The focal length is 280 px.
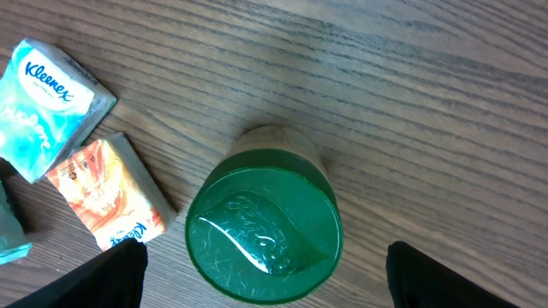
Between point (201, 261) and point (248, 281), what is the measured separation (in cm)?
2.1

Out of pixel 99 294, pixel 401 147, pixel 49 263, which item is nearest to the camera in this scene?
pixel 99 294

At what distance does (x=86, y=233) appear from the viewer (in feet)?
0.721

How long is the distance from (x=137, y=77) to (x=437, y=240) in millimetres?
240

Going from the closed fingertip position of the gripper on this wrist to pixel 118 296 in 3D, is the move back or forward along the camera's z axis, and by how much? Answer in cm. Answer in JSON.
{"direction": "back", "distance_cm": 1.9}

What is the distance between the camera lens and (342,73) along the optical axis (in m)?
0.175

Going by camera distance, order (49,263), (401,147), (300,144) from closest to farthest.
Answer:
(300,144)
(401,147)
(49,263)

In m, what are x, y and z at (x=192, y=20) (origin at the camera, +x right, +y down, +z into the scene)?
(-0.050, -0.083, 0.173)

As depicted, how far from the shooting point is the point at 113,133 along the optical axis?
18.5cm

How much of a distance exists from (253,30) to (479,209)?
7.69 inches

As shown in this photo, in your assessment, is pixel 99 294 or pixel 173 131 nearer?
pixel 99 294

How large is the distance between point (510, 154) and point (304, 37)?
15.5 centimetres

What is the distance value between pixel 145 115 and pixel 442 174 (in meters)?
0.207

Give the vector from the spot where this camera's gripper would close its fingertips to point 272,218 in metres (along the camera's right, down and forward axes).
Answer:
(0.001, -0.010, 0.011)

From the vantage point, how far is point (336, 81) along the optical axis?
17.7 cm

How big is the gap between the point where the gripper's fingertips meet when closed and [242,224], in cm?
1.7

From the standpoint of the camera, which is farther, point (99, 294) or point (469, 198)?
point (469, 198)

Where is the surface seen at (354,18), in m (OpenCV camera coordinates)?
(0.050, -0.081, 0.167)

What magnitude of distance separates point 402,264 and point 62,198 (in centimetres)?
23.9

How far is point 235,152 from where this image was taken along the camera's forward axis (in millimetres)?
126

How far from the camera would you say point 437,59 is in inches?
6.67

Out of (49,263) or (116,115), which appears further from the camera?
(49,263)

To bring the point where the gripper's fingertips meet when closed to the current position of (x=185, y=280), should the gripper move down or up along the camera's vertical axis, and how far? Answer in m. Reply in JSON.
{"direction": "down", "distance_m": 0.069}

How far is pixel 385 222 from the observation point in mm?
200

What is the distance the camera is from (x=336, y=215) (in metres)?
0.107

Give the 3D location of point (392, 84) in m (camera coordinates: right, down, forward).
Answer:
(0.076, -0.043, 0.175)

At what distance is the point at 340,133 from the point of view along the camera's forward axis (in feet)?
0.608
